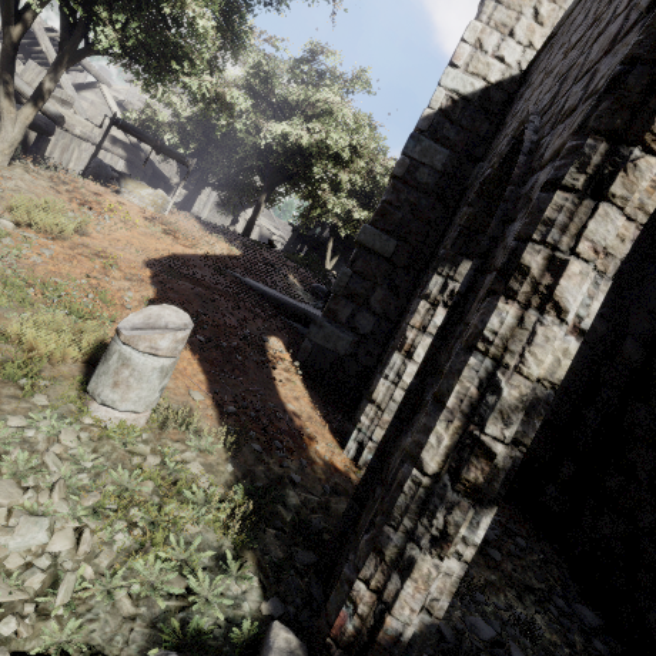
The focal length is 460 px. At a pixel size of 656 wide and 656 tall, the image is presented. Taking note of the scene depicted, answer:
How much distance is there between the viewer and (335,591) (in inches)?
107

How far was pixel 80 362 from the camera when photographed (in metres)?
4.40

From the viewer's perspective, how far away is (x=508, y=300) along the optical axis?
7.88 feet

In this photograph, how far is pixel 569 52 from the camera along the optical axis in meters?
4.10

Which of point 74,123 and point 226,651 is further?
point 74,123

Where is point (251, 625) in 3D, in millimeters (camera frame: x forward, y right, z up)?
(2924, -443, -1761)

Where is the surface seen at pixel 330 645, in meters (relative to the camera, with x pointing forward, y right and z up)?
(2.58, 0.02, -1.67)

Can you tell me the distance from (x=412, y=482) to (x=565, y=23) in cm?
593

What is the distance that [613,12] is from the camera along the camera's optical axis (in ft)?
10.4

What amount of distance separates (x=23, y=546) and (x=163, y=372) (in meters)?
1.52

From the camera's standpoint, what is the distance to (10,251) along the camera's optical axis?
577 cm

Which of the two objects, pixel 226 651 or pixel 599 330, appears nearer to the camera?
pixel 226 651

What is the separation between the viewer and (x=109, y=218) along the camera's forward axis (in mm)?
8633

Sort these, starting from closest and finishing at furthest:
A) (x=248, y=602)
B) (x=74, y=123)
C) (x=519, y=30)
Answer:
(x=248, y=602) → (x=519, y=30) → (x=74, y=123)

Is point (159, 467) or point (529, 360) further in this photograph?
point (159, 467)

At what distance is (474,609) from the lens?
3.96 metres

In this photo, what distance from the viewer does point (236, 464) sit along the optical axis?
13.9 feet

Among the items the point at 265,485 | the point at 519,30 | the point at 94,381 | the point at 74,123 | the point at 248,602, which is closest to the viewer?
the point at 248,602

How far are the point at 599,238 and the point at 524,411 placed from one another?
0.97m

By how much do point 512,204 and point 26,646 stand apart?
3.79m

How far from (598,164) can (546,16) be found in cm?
656

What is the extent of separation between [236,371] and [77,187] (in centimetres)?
581

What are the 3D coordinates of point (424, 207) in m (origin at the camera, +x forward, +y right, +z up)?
(7.11, 1.56, 1.96)
